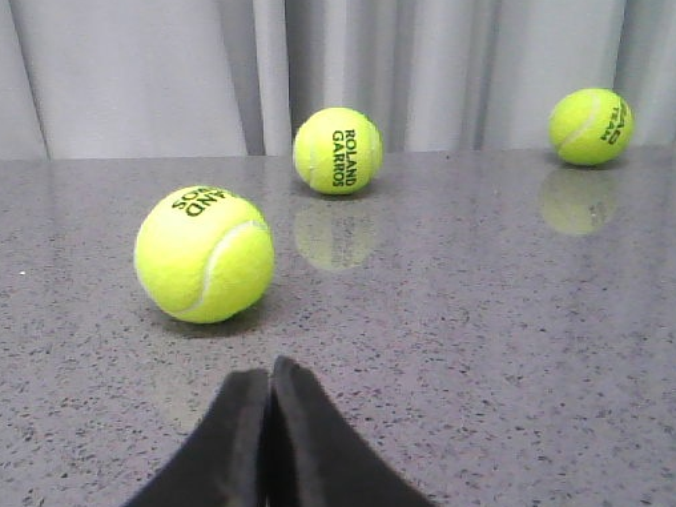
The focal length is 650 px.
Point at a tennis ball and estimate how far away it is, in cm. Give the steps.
Position in the image: (204, 244)
Edge pixels: (143, 286), (264, 220)
Span in the image = sqrt((264 - 143)^2 + (286 - 220)^2) = 138 px
Physical span ≈ 6.7 cm
Depth = focal length * physical span / span in the image = 650 * 6.7 / 138 = 31.6 cm
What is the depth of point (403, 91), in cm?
63.0
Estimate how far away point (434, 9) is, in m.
0.588
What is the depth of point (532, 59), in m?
0.608
